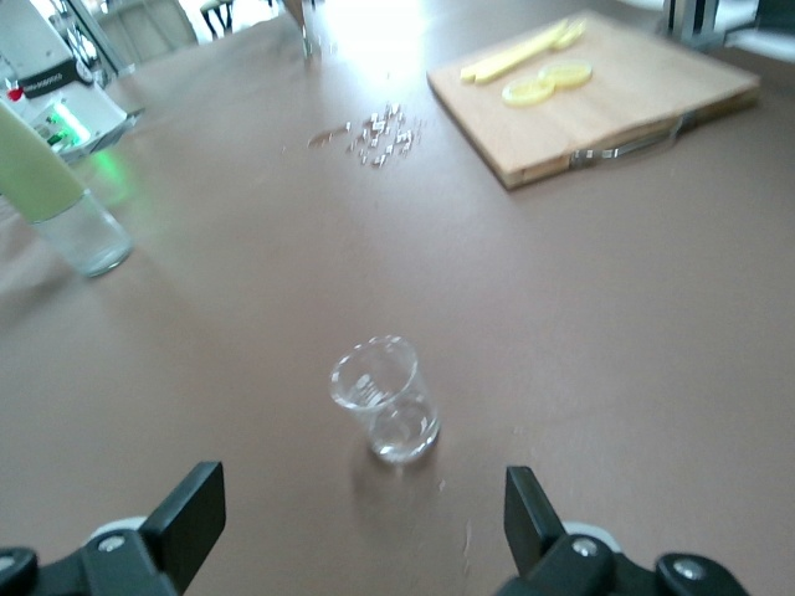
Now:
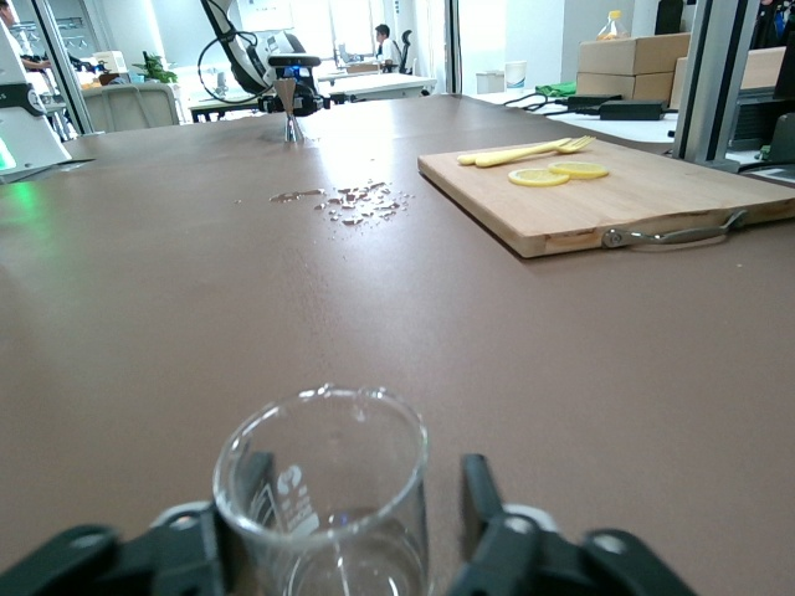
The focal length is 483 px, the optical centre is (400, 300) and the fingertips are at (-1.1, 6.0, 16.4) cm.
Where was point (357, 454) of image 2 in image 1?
[390, 366]
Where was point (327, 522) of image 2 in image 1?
[383, 397]
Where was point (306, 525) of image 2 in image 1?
[374, 400]
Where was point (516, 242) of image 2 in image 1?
[501, 175]
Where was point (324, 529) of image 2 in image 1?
[383, 400]
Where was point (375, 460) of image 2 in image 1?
[398, 367]
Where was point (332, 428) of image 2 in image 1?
[377, 356]
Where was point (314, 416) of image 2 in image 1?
[369, 352]
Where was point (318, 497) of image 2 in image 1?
[378, 386]
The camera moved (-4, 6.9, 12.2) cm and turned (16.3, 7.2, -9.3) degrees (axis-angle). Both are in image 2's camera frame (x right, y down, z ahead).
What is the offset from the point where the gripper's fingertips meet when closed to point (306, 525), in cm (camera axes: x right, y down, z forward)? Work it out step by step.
Same point in image 1: (374, 400)
Lens distortion: small
Corrected for the turn = (374, 400) rotated by (-16.3, -7.2, 9.3) degrees = (276, 548)
Disparity in x = 276 − 306 = -30 px
Pixels from centre = 276 − 400 = -124 px
Depth = (focal length × move right − pixels from centre × move ahead) / disparity = (483 × (-4) − (-124) × 12.2) / (-30) = (-1932 − (-1512.8)) / (-30) = -419.2 / (-30) = 14.0 cm
Right of the camera = (x − centre x) × depth / focal length = (306 − 400) × 14.0 / 483 = -2.7 cm
Down from the camera = (y − centre y) × depth / focal length = (525 − 300) × 14.0 / 483 = 6.5 cm
Offset = (right, down, depth) − fingertips = (-2.7, 6.5, 14.0) − (-1.1, 6.0, 16.4) = (-1.6, 0.5, -2.4) cm
Would closing now pinch that exact spot? yes
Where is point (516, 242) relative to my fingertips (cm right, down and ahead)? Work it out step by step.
Same point in image 1: (501, 175)
Lens distortion: small
Corrected for the turn = (501, 175) rotated by (-16.3, -7.2, 9.3) degrees = (444, 328)
Disparity in y = 328 − 242 = 86 px
Pixels from centre = 328 − 300 = 28 px
Depth = (focal length × move down − pixels from centre × move ahead) / disparity = (483 × 6.9 − 28 × 12.2) / 86 = (3332.7 − 341.6) / 86 = 2991.1 / 86 = 34.8 cm
Right of the camera = (x − centre x) × depth / focal length = (516 − 400) × 34.8 / 483 = 8.4 cm
Down from the camera = (y − centre y) × depth / focal length = (242 − 300) × 34.8 / 483 = -4.2 cm
Offset = (right, down, depth) − fingertips = (8.4, -4.2, 34.8) − (-1.1, 6.0, 16.4) = (9.5, -10.2, 18.4) cm
Would closing now pinch that exact spot? no
